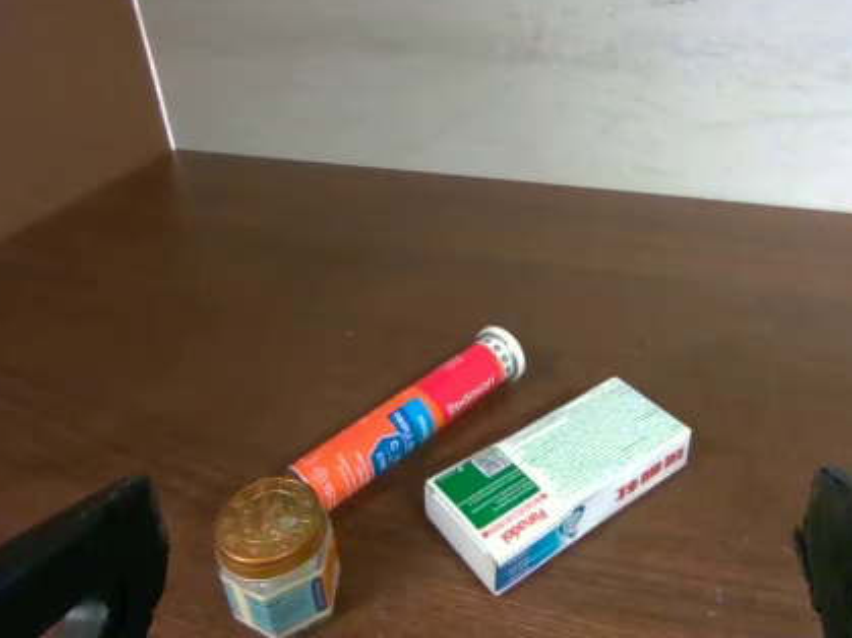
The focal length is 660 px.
**How far ahead along the tool axis is the jar @ (277,555) from the TCP?**
9.2 cm

**how do i move the hand so it points straight at the jar @ (277,555), left/right and up/down**
left by 7.4 cm and down by 11.7 cm

